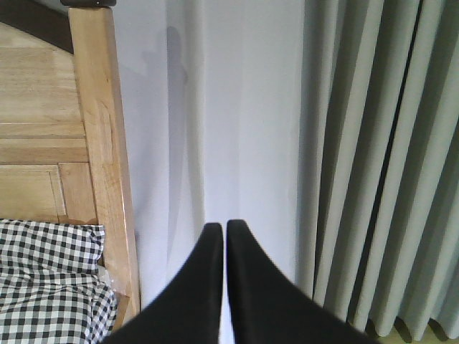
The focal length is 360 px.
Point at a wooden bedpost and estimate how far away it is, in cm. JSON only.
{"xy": [107, 158], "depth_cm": 71.0}
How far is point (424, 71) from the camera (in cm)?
84.6
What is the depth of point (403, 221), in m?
1.036
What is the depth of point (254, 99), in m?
0.801
